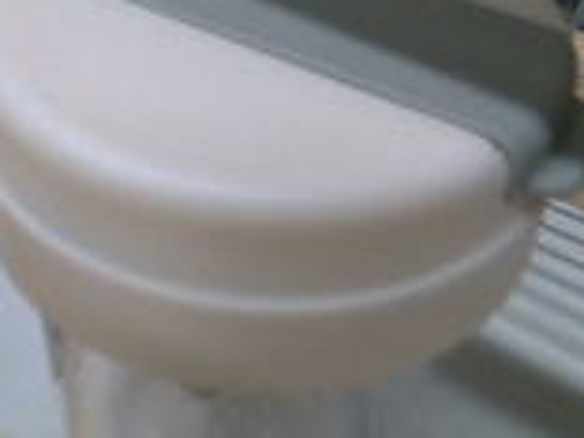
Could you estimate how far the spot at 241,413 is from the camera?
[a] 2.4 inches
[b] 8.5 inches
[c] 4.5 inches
[c] 4.5 inches
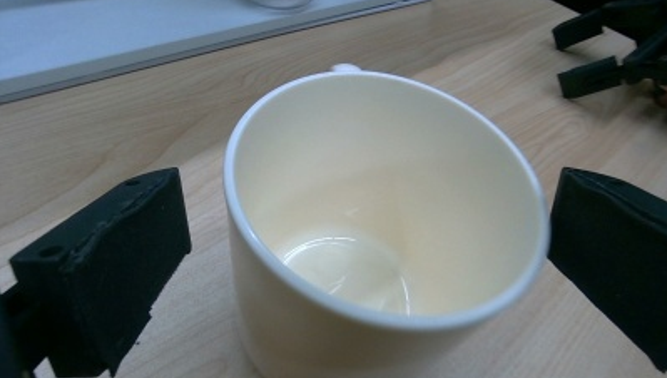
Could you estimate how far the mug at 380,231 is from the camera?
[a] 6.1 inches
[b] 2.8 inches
[a] 6.1 inches
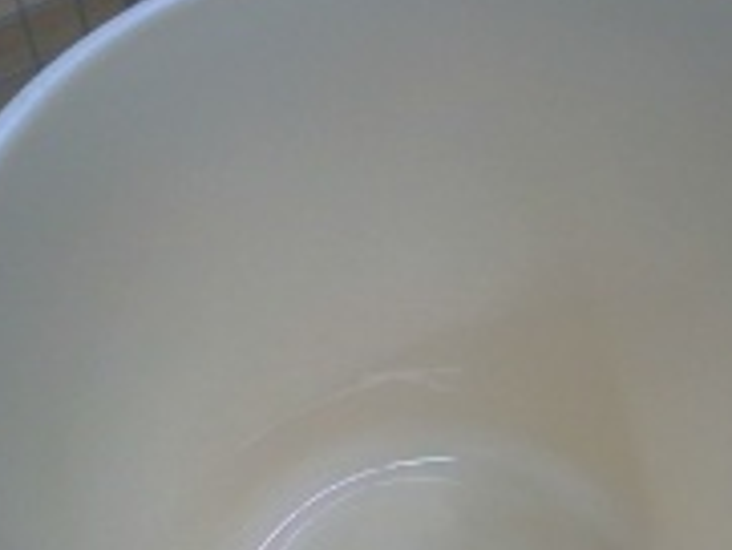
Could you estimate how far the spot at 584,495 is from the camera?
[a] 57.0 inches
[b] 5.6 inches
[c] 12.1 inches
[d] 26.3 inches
[b] 5.6 inches
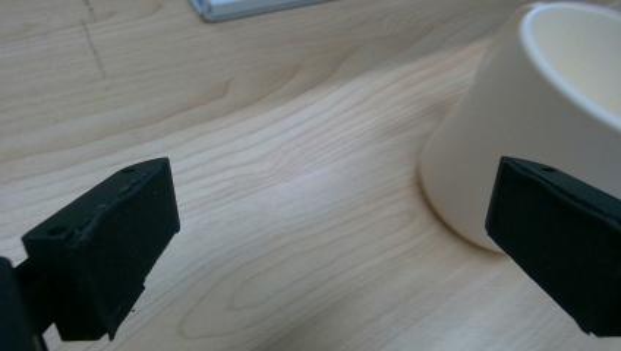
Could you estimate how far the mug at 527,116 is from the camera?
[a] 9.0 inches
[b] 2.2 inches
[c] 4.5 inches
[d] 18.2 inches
[c] 4.5 inches
